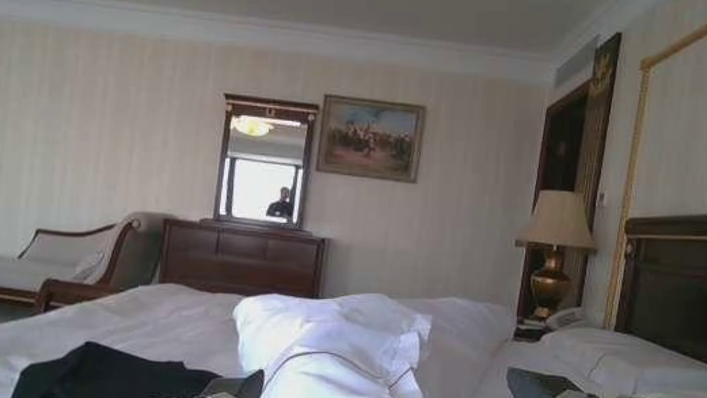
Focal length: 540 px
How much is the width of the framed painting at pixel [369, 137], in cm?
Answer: Edge to edge, the framed painting at pixel [369, 137] spans 77.6 centimetres.
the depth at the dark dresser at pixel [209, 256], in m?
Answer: The range from the camera to the dark dresser at pixel [209, 256] is 3.748 metres.
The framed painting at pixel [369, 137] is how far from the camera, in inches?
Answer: The framed painting at pixel [369, 137] sits 163.0 inches from the camera.
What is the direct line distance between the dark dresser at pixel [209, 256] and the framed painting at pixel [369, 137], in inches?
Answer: The 3D distance between the dark dresser at pixel [209, 256] and the framed painting at pixel [369, 137] comes to 59.3 inches.
